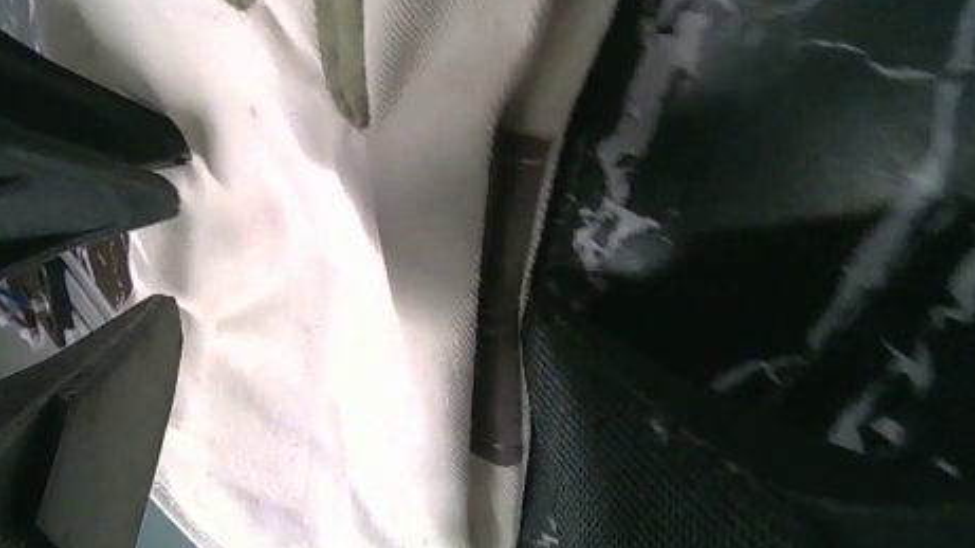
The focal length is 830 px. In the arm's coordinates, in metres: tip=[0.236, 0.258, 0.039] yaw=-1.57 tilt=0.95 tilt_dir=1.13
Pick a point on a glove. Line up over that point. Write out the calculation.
Glove: pixel (388, 216)
Going straight down, the gripper lands at: (461, 262)
Offset right in the picture ≈ 0.003 m
Offset up in the picture ≈ 0.020 m
Picture right, in the arm's axes = (cos(yaw), sin(yaw)) = (cos(-1.57), sin(-1.57)) = (0.001, -1.000)
Picture up, in the arm's axes = (-sin(yaw), cos(yaw)) = (1.000, 0.001)
Move = offset right × picture right + offset up × picture up = 0.003 × (0.001, -1.000) + 0.020 × (1.000, 0.001) = (0.020, -0.003) m
Target = tip + move = (0.236, 0.258) + (0.020, -0.003) = (0.256, 0.255) m
Length of the move = √(0.020² + (-0.003)²) = 0.02022 m
Lined up before moving (within 0.02 m)? 0.02022 ≥ 0.02, so no
